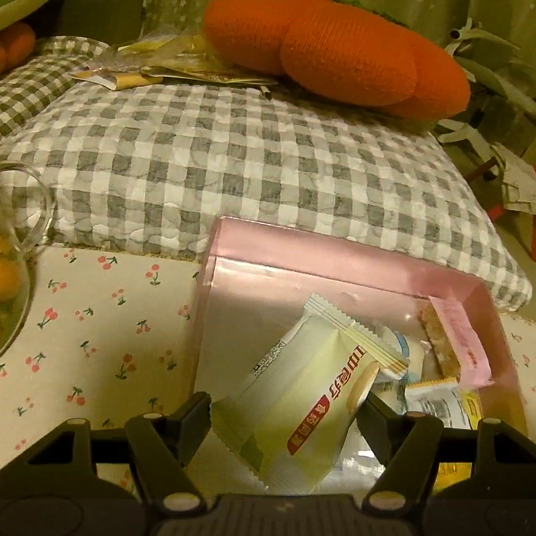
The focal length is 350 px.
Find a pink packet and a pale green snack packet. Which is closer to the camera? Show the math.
Pink packet: pixel (465, 343), depth: about 25.8 cm
Pale green snack packet: pixel (301, 403), depth: about 14.0 cm
Compare the depths: 14.0 < 25.8
Answer: pale green snack packet
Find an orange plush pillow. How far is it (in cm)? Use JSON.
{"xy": [334, 52], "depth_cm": 25.3}
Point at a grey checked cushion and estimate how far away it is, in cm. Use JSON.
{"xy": [240, 155], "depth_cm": 26.0}
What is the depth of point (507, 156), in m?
0.94
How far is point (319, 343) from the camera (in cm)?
14.9
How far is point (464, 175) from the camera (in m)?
1.30
